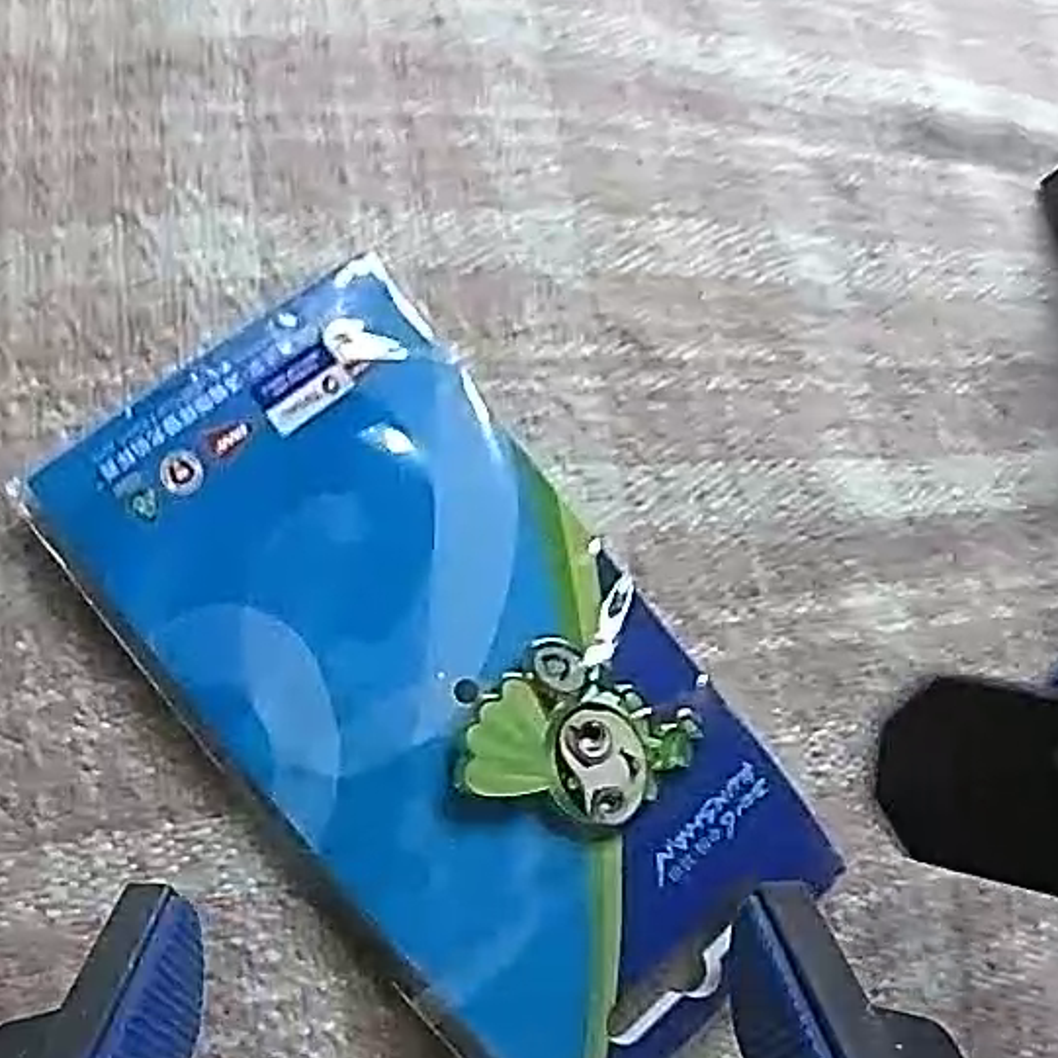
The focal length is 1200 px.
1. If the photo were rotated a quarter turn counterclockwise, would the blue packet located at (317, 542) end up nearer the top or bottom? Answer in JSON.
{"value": "bottom"}
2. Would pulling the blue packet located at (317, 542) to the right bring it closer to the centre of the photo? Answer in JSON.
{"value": "yes"}
